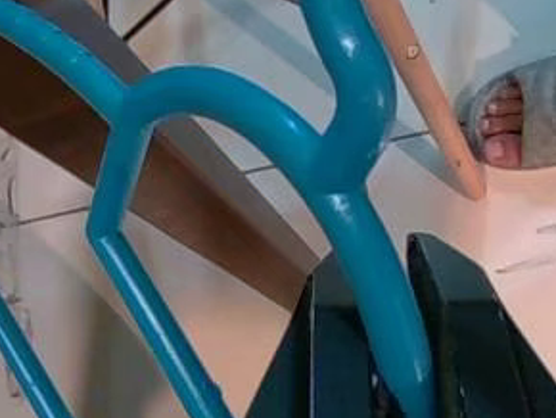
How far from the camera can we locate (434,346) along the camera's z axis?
81mm

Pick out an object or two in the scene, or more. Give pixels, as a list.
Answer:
- teal hanger (367, 255)

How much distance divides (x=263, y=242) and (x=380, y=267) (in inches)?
17.08

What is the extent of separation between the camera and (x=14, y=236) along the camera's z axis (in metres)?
0.856

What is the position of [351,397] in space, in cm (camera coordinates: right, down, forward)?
(0.7, 1.8, 7.5)

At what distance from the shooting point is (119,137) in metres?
0.116

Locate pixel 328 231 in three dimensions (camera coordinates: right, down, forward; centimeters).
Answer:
(0.5, 0.2, 7.6)

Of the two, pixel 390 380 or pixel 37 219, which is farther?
pixel 37 219

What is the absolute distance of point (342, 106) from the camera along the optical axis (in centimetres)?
7.3

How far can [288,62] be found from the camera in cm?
81.1

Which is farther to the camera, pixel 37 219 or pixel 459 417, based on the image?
pixel 37 219

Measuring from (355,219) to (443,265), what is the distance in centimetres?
2.0

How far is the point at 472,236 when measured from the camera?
0.711 metres

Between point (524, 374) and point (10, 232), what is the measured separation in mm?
841

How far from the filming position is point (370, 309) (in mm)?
76

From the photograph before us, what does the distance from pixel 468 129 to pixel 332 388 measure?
693mm

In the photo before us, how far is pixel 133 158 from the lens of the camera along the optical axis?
0.396 feet

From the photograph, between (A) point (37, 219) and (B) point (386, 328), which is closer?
(B) point (386, 328)
